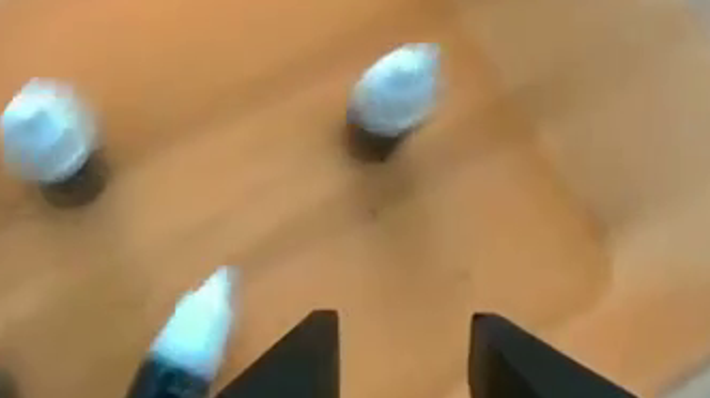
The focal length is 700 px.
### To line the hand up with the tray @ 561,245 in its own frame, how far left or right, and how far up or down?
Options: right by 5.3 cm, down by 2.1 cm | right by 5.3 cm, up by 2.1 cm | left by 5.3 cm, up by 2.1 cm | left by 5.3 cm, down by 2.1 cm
right by 5.3 cm, down by 2.1 cm

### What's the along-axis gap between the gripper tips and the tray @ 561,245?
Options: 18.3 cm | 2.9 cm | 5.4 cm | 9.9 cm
9.9 cm

